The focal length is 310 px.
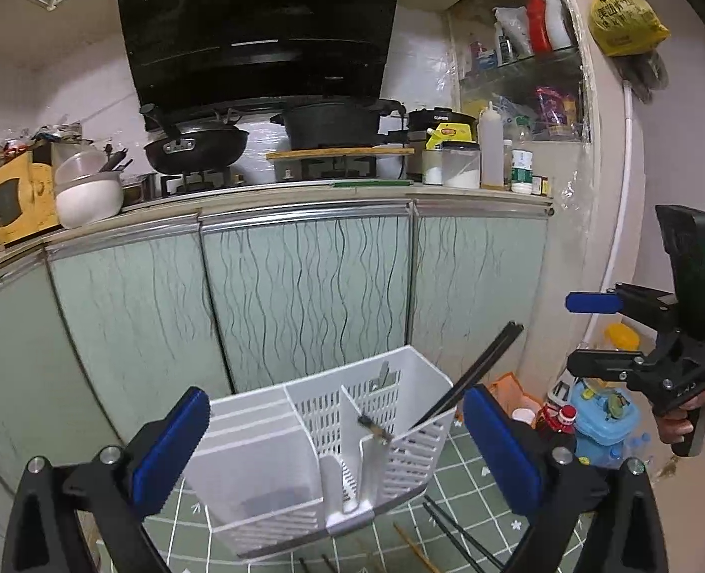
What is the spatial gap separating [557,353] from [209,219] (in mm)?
963

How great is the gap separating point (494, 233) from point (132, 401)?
106.5 centimetres

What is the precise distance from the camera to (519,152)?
70.0 cm

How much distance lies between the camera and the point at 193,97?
2.752ft

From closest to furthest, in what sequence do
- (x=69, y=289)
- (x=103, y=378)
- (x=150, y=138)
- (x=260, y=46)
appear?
(x=69, y=289) → (x=103, y=378) → (x=260, y=46) → (x=150, y=138)

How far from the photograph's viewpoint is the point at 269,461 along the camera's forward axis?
20.1 centimetres

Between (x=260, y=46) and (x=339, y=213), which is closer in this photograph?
(x=339, y=213)

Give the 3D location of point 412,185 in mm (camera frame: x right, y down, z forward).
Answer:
(139, -231, 671)

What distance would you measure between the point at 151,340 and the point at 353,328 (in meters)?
0.491

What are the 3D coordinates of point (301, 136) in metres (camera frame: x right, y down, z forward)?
(-0.138, -0.428, 0.794)

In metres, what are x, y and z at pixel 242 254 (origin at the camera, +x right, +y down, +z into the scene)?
(-0.225, -0.067, 0.604)

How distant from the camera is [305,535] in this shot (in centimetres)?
23.2

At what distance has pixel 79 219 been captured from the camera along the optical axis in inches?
18.81

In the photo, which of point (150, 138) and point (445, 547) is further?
point (150, 138)

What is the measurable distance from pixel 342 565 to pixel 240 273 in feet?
1.822

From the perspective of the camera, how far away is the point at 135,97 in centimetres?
82.6

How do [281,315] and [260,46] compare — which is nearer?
[281,315]

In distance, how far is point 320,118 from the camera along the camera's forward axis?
29.50 inches

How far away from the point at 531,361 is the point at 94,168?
4.358ft

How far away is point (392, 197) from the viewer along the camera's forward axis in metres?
0.629

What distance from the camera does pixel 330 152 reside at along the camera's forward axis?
0.737m

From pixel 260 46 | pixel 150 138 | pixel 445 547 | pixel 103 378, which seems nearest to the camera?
pixel 445 547

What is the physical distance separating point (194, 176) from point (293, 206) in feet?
1.619
